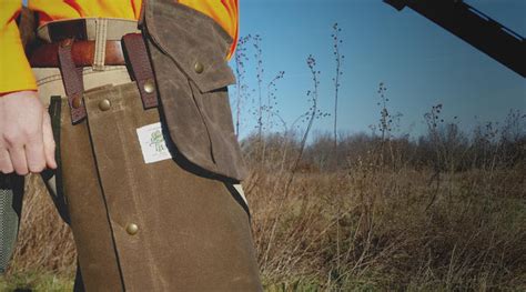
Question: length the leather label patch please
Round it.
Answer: 6 cm.

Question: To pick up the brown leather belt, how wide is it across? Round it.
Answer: 4 cm.

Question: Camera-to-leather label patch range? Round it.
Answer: 105 cm.

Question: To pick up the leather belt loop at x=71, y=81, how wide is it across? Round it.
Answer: 3 cm.

